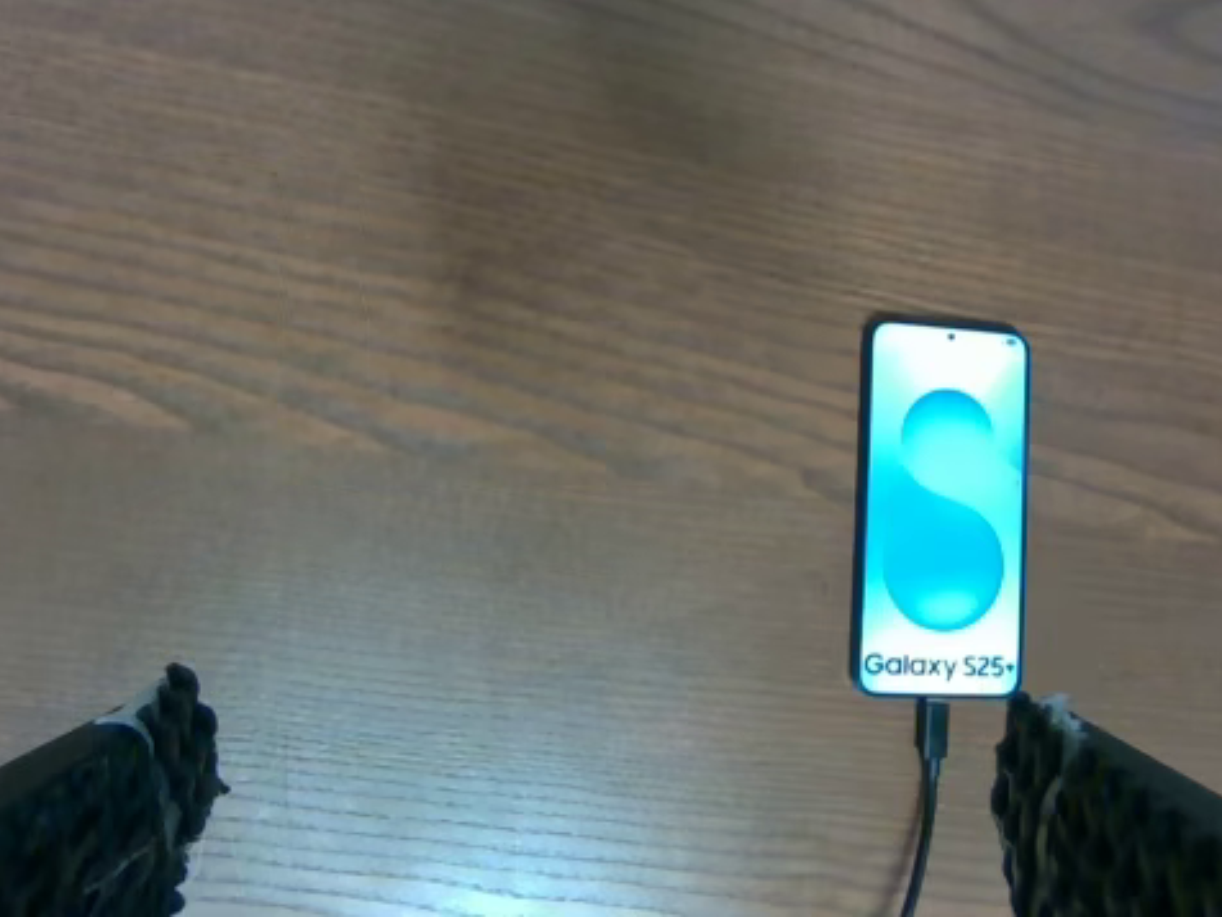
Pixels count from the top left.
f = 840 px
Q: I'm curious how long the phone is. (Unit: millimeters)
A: 158 mm
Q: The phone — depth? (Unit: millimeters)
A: 351 mm
